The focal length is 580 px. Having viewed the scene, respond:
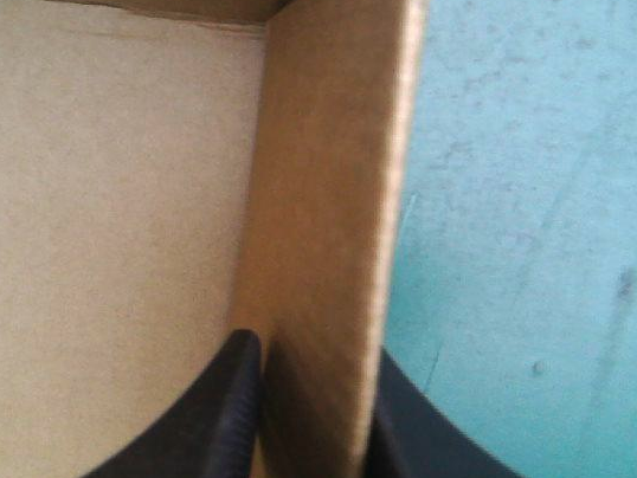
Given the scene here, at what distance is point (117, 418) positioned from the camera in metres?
0.19

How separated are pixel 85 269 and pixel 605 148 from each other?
6.56 inches

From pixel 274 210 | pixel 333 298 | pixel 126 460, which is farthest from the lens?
pixel 274 210

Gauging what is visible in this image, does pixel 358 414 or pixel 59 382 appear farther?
pixel 59 382

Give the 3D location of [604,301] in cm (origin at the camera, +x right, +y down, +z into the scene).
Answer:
(9.0, 2.0, 19.1)

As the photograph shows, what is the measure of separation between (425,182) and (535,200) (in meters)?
0.04

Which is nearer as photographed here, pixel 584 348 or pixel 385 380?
pixel 385 380

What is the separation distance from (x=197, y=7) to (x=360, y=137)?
0.10 m

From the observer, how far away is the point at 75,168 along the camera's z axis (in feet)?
0.58

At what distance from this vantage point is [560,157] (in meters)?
0.19

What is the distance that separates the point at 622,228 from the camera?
18.8cm

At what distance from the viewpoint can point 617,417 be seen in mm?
195

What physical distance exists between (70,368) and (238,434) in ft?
0.40

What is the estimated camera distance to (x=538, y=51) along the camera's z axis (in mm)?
182

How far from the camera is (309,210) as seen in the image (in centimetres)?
11.3

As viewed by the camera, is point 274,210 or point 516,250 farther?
point 516,250

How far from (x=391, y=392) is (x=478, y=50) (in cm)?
12.7

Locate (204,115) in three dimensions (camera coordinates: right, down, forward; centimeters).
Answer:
(-3.4, -3.7, 17.3)

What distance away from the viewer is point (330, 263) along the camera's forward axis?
0.324 ft

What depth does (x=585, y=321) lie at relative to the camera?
192 millimetres

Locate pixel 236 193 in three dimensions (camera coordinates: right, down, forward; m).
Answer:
(-0.025, -0.014, 0.177)

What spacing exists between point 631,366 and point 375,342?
5.62 inches

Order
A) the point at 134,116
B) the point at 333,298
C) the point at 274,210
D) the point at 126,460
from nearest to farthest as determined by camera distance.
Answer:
the point at 126,460, the point at 333,298, the point at 274,210, the point at 134,116
